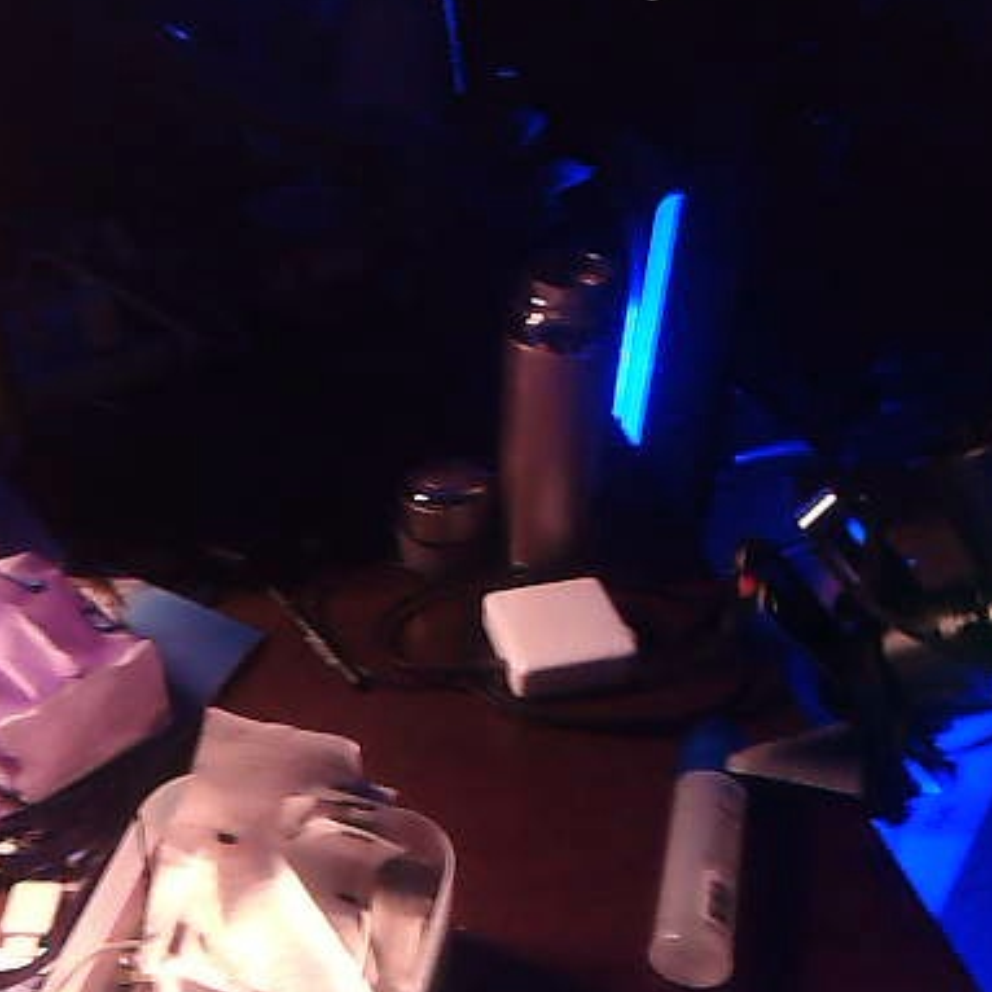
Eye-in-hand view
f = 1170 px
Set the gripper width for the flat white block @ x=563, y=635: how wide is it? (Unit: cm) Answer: approximately 9.0 centimeters
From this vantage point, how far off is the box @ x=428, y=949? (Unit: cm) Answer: approximately 50.5 centimeters
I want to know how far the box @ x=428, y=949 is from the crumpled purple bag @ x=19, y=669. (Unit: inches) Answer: approximately 10.8 inches
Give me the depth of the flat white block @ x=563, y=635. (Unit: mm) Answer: approximately 734 millimeters
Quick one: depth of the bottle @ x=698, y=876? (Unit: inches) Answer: approximately 23.0 inches
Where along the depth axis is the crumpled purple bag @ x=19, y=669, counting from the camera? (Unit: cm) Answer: approximately 63.3 centimeters
